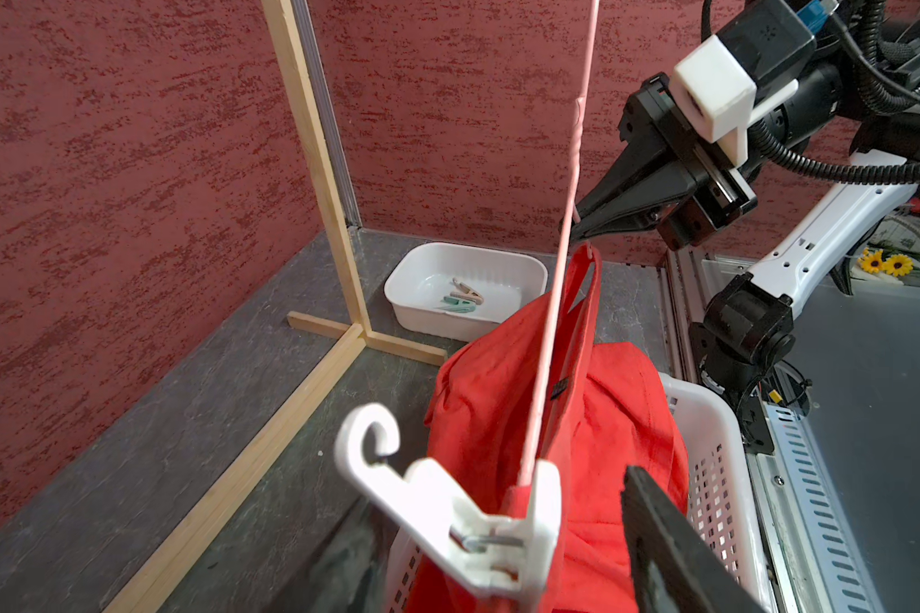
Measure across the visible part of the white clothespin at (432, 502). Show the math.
True size: about 4.2 cm
Edges: (338, 470), (556, 544)
Size in pixels = sqrt((556 - 338)^2 + (544 - 470)^2) = 230 px
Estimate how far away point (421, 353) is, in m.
0.554
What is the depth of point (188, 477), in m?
0.430
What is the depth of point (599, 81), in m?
0.650
